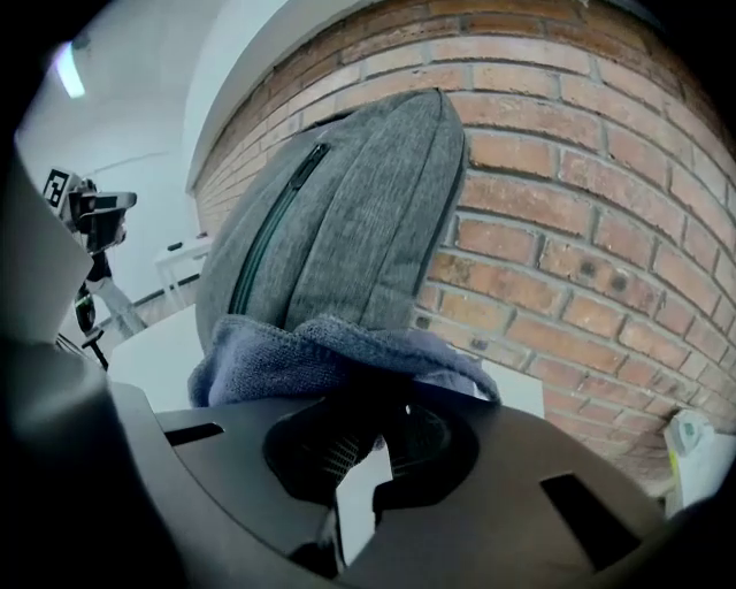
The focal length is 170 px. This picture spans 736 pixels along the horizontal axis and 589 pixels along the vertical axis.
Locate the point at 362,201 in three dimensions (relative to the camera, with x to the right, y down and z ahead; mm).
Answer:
(-8, -50, 90)

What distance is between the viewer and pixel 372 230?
92 mm

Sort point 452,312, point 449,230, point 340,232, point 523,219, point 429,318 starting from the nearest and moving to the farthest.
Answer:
1. point 340,232
2. point 523,219
3. point 449,230
4. point 452,312
5. point 429,318

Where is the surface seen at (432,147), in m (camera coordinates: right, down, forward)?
(0.040, -0.101, 0.098)

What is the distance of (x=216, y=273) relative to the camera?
0.327 ft

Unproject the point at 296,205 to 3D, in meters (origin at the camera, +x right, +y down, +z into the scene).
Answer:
(-0.048, -0.052, 0.092)

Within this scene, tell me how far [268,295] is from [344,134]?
127mm

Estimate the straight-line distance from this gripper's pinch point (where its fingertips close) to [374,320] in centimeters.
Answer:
3.6

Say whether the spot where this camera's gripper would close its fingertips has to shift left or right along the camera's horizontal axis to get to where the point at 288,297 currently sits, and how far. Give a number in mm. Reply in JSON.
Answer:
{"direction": "left", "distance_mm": 41}

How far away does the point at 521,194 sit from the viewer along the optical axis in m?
0.16

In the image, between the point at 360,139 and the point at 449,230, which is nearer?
the point at 360,139

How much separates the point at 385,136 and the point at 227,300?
0.15 meters

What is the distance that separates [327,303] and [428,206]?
84 mm

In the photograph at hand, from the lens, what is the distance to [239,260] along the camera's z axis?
3.69 inches

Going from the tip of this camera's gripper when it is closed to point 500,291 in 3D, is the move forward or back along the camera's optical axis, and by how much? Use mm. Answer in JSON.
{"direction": "forward", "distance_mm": 116}

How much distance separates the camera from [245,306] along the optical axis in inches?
3.52

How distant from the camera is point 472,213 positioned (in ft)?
0.68

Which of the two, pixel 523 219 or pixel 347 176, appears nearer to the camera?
pixel 347 176

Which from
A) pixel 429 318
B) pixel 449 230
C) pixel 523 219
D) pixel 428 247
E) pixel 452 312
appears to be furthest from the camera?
pixel 429 318

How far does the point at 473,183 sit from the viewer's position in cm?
19.1

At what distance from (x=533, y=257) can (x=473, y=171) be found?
0.448ft

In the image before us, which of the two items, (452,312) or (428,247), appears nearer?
(428,247)

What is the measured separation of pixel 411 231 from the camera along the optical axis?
3.91 inches

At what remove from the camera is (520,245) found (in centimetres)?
18.6

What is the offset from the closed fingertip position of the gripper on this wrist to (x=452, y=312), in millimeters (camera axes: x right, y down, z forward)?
(136, -19, 173)

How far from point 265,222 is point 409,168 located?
0.320ft

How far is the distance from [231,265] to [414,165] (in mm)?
136
